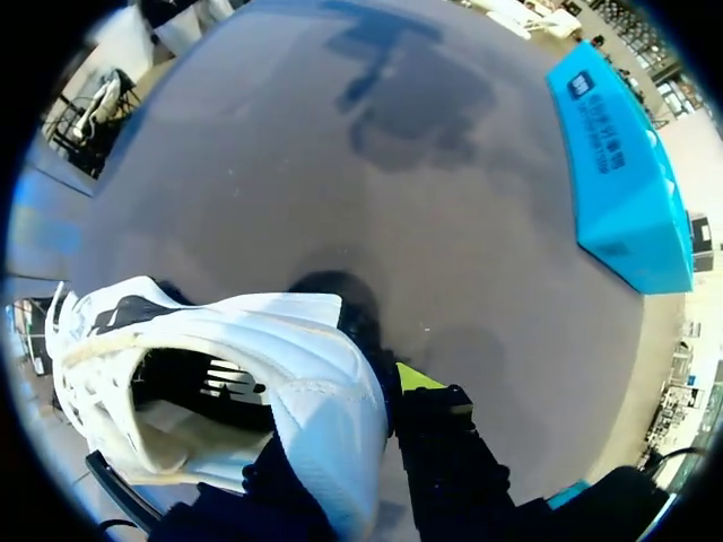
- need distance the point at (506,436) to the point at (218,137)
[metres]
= 0.409
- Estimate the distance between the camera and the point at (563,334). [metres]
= 0.195
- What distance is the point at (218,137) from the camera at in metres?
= 0.156
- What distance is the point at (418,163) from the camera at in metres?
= 0.180
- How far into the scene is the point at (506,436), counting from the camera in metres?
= 0.179
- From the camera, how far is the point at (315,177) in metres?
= 0.167
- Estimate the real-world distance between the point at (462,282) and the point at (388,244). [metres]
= 0.066
